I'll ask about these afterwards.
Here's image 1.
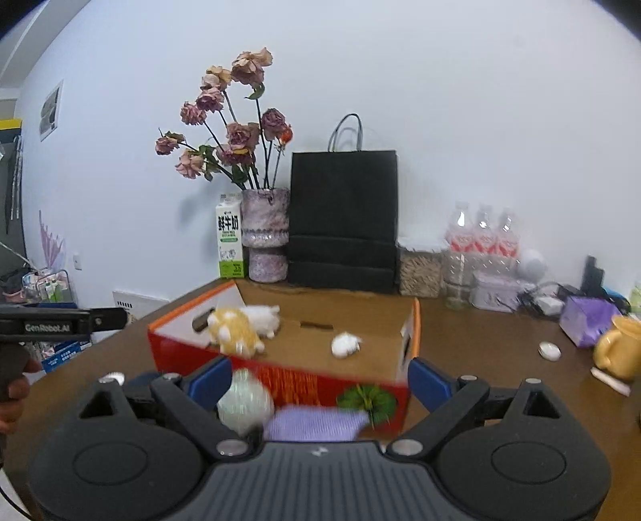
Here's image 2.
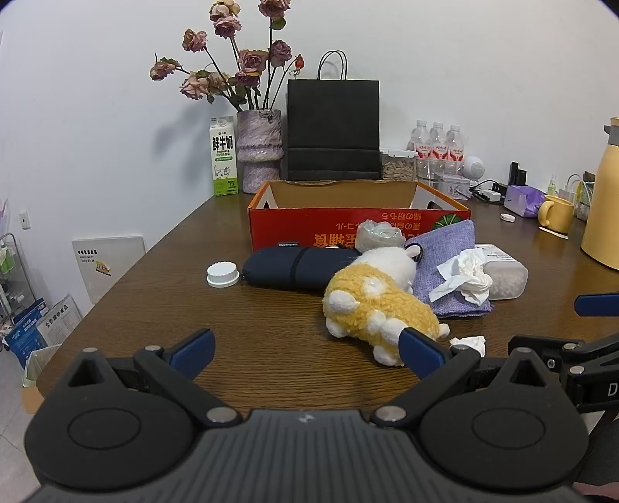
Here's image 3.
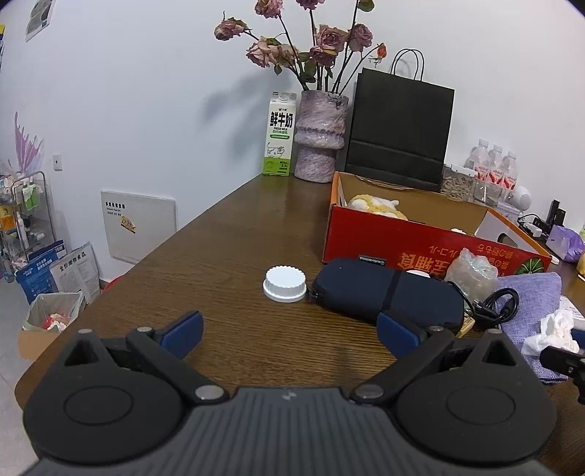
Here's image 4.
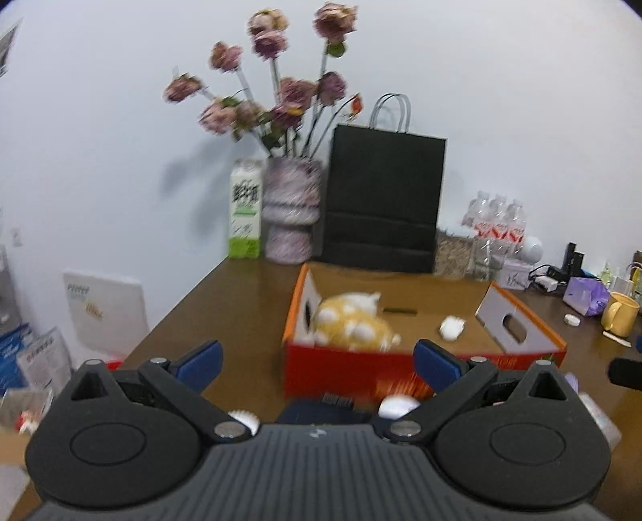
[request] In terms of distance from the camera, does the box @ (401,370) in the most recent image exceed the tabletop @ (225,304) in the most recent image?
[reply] no
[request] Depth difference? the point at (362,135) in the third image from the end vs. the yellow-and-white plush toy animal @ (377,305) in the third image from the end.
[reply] Around 52.1 centimetres, I think.
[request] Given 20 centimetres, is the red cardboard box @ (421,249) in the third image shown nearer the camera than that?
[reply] no
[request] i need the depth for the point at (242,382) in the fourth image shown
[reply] Its depth is about 30.7 centimetres.
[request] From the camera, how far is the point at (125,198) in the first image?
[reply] Close to 102.2 centimetres.
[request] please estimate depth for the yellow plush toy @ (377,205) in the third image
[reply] I'd estimate 38.2 centimetres.
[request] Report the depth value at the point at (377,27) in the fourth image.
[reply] 60.0 centimetres.
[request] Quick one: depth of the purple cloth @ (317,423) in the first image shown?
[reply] Somewhere near 22.6 centimetres.
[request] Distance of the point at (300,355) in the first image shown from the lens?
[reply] 44.1 centimetres.
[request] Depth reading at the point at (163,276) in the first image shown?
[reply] About 106.9 centimetres.
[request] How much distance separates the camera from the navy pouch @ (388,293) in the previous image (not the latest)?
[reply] The camera is 22.2 centimetres from the navy pouch @ (388,293) in the previous image (not the latest).
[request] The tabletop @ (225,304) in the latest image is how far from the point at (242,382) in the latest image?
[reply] That's roughly 19.9 centimetres.
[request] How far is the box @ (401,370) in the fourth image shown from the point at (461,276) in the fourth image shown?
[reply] About 52.9 centimetres, straight-line.
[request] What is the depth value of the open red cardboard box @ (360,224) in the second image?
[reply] 36.7 centimetres.
